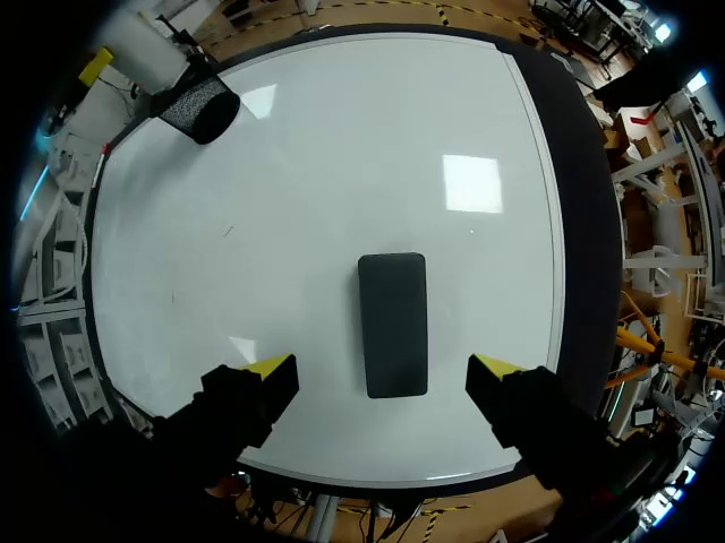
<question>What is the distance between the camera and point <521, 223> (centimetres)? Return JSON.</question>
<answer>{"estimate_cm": 19.4}</answer>
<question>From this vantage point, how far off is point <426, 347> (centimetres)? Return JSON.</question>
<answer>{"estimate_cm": 16.5}</answer>
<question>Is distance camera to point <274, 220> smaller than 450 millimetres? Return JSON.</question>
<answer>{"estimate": true}</answer>
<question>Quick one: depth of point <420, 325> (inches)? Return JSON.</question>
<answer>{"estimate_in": 6.5}</answer>
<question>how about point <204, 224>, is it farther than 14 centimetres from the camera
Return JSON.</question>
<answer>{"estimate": true}</answer>
